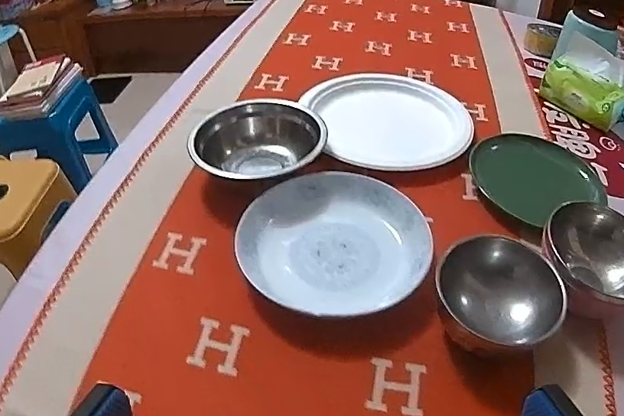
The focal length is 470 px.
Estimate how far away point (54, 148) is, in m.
1.20
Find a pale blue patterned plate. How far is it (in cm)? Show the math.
Pixel: (333, 242)
Opposite edges: (234, 245), (433, 245)
Size in pixels = 433 - 234 = 199 px
True size: about 18.0 cm
Distance from the camera = focal length * true size / size in pixels = 470 * 18.0 / 199 = 42.5 cm
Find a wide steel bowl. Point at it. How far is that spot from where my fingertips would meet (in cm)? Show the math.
Where the fingertips would meet: at (322, 378), depth: about 13.1 cm
Wide steel bowl: at (257, 136), depth: about 54.7 cm
Forward = object depth - fingertip depth = 54.7 - 13.1 = 41.6 cm
Right of the fingertips: about -7.9 cm
Down from the fingertips: about -17.7 cm
Distance = sqrt(forward^2 + right^2 + down^2) = sqrt(41.6^2 + (-7.9)^2 + (-17.7)^2) = 45.9 cm
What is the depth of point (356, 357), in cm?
37.4
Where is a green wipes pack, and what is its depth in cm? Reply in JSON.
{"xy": [586, 94], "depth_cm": 60.5}
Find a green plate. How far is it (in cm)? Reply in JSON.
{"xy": [536, 179], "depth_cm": 52.1}
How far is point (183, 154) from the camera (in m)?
0.55
